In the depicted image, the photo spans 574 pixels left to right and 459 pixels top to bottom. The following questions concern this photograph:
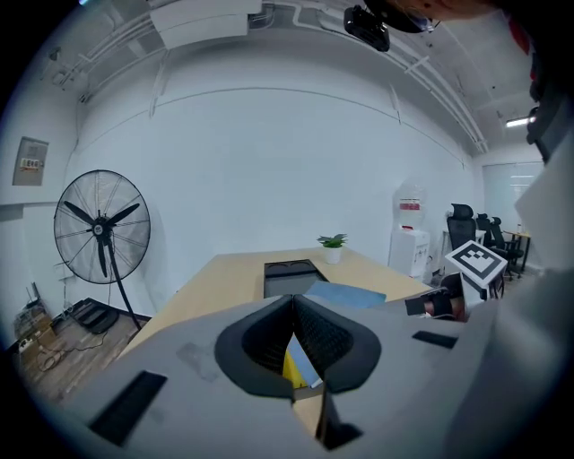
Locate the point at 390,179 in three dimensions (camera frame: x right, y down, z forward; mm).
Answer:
(985, -484, 1108)

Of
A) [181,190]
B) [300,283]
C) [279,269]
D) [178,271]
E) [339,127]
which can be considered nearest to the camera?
[300,283]

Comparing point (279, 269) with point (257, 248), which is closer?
point (279, 269)

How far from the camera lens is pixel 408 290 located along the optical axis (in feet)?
1.240

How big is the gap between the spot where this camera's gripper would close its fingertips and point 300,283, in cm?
34.0

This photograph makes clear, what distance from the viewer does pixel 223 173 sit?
863 millimetres

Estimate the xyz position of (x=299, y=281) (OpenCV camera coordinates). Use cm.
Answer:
(3.1, 17.8, 43.7)

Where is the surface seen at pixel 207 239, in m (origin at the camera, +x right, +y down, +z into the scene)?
(-0.604, 0.080, 0.904)

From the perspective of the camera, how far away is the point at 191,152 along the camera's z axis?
0.793 meters

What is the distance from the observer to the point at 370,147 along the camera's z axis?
3.386ft

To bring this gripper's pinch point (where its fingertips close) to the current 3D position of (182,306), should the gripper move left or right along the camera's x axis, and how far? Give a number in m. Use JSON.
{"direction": "left", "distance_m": 0.372}

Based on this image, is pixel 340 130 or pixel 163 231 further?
pixel 340 130

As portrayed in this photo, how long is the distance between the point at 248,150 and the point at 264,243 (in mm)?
691

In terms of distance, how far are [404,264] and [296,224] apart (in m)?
1.088

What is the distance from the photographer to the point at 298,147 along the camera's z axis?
36.57 inches

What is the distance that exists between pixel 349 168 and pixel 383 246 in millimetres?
819

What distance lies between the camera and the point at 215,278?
0.569 meters

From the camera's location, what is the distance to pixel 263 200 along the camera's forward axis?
0.938m

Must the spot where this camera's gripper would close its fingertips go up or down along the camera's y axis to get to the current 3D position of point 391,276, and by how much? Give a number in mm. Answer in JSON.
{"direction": "down", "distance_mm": 157}

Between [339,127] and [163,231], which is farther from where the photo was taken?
[339,127]

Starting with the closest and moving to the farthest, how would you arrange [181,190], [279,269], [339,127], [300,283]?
[300,283], [279,269], [181,190], [339,127]

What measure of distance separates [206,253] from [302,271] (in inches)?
31.39

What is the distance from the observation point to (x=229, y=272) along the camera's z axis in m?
0.642

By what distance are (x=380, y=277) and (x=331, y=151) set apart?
0.955 metres

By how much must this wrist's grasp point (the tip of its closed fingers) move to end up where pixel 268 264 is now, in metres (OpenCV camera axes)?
(-0.095, 0.093, 0.427)

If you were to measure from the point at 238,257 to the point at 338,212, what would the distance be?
825 mm

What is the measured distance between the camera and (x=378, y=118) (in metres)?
1.013
